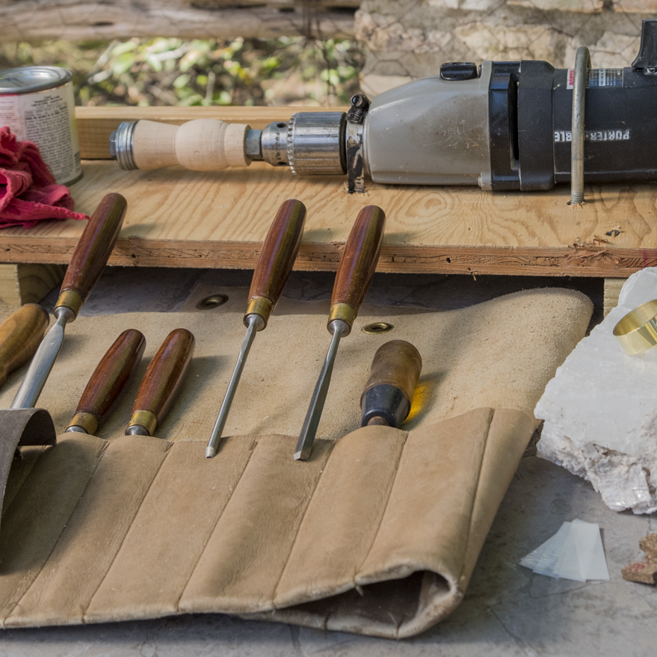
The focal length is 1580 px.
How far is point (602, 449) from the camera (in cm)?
81.6
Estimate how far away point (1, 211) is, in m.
1.033
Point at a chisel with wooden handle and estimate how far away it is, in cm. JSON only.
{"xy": [263, 297], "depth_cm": 91.3}
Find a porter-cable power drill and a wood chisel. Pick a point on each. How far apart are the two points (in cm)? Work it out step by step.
Porter-cable power drill: at (524, 96), depth ≈ 101.1 cm
Wood chisel: at (344, 310), depth ≈ 89.2 cm
Difference across the image ≈ 17.3 cm
Depth difference = 101.1 − 89.2 = 11.9 cm
Distance = √(difference across the image² + depth difference²) = √(17.3² + 11.9²) = 21.0 cm
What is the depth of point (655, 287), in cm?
92.1
